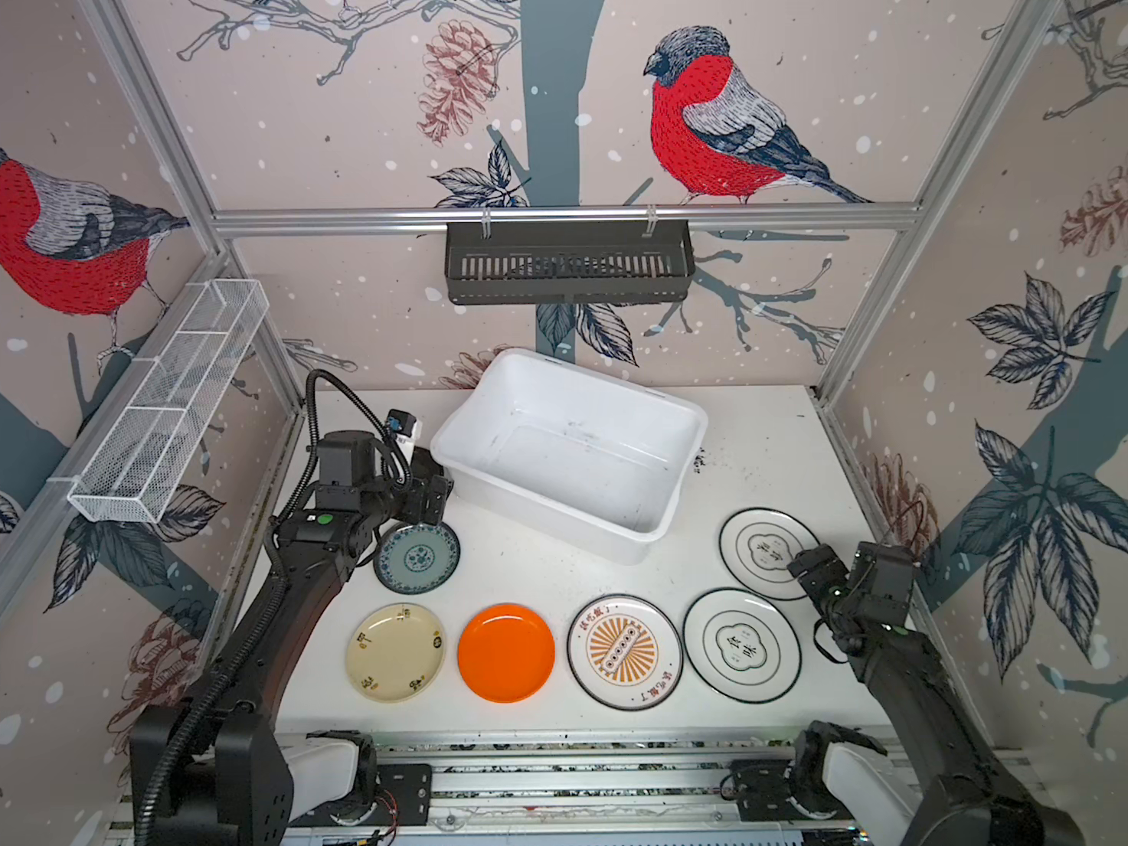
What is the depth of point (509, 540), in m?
1.008
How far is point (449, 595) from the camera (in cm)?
93.5
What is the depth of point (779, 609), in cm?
90.6
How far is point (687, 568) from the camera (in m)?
0.960
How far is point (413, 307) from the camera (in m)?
1.117
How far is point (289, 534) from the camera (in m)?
0.574
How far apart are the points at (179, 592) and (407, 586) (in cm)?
35.6
